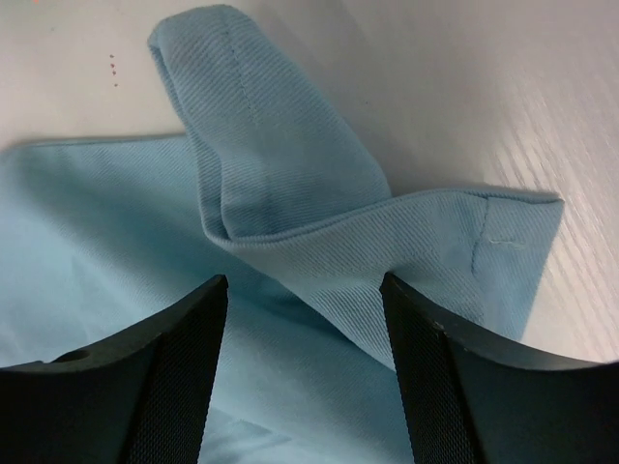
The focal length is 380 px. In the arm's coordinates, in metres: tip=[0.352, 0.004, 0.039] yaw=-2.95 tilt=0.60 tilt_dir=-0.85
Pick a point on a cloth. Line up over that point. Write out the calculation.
Cloth: pixel (269, 198)
Where the gripper would land: (302, 285)
Offset right in the picture: about -0.014 m
Offset up in the picture: about 0.034 m
Picture right, in the arm's axes = (cos(yaw), sin(yaw)) = (cos(-2.95), sin(-2.95)) = (-0.982, -0.190)
Picture up, in the arm's axes = (-sin(yaw), cos(yaw)) = (0.190, -0.982)
Move = offset right * picture right + offset up * picture up = -0.014 * (-0.982, -0.190) + 0.034 * (0.190, -0.982) = (0.020, -0.031) m
Goal = tip + move = (0.352, 0.004) + (0.020, -0.031) = (0.372, -0.027) m
Length of the move = sqrt(0.020^2 + (-0.031)^2) = 0.037 m
Lined up to begin with (within 0.02 m)? 0.037 >= 0.02, so no
